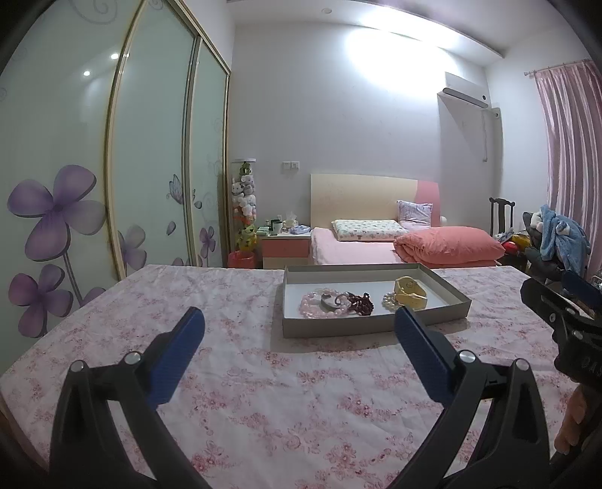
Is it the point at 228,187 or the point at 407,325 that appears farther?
the point at 228,187

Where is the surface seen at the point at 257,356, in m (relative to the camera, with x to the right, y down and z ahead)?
(-0.055, 0.143, 0.272)

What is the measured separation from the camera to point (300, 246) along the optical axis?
2.101 metres

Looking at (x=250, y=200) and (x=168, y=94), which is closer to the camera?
(x=168, y=94)

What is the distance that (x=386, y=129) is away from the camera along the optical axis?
2161 millimetres

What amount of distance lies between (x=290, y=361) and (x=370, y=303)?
7.31 inches

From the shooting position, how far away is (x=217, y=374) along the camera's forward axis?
0.231m

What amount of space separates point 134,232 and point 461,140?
10.895ft

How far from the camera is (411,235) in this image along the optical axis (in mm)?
1437

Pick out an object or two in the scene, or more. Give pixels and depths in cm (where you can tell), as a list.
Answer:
- pink bed [376,248]: 174.7 cm
- shallow grey tray [361,328]: 30.9 cm
- yellow watch [410,292]: 39.2 cm
- nightstand [286,246]: 210.6 cm
- dark red bead bracelet [361,302]
- pink bead bracelet [312,303]

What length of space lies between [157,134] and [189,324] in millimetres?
1399

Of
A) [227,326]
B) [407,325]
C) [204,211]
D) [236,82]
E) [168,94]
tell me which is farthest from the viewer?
[236,82]

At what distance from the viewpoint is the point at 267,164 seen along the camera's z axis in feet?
7.419

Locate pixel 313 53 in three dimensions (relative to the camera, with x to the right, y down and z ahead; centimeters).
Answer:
(15.0, -215.3, 193.3)

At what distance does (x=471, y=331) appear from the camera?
0.928 feet

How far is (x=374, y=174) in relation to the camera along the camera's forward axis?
228.3 cm

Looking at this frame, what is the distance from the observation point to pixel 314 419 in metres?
0.178

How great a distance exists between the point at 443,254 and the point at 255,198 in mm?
1746
